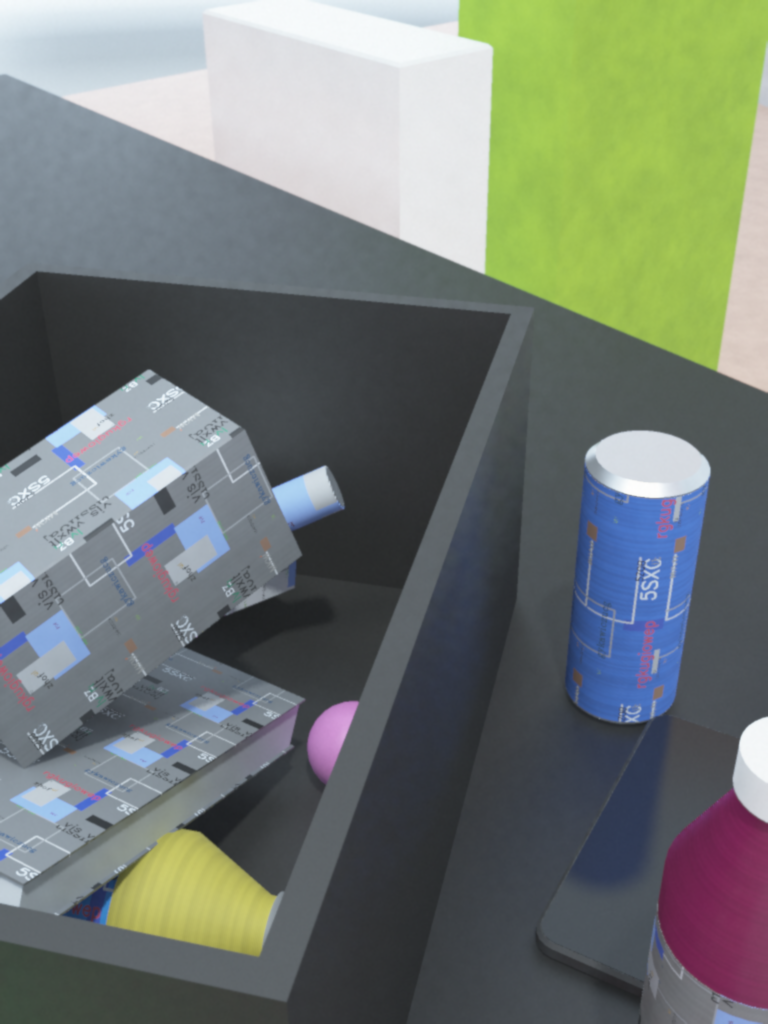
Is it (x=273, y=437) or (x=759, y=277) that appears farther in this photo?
(x=759, y=277)

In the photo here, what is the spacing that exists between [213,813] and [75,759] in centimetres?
11.0

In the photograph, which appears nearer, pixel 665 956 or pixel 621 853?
pixel 665 956

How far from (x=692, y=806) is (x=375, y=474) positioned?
0.227 m

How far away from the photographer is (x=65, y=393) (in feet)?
2.148

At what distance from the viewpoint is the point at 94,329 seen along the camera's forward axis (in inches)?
24.75

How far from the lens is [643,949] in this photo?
467 millimetres

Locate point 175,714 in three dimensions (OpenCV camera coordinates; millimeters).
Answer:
(-83, 81, 490)

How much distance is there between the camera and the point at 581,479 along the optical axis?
77.0cm

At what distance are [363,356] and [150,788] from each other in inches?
9.87

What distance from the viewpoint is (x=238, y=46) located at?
1.553 meters

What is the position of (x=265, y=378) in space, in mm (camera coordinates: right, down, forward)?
(-60, -67, 619)

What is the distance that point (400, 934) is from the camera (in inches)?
16.17

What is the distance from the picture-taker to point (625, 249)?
66.30 inches

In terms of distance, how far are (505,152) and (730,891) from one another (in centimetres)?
139.7

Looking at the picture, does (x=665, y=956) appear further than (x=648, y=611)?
No

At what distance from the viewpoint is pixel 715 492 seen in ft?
2.478

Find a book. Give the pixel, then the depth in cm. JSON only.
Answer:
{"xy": [134, 777], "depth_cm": 43.8}
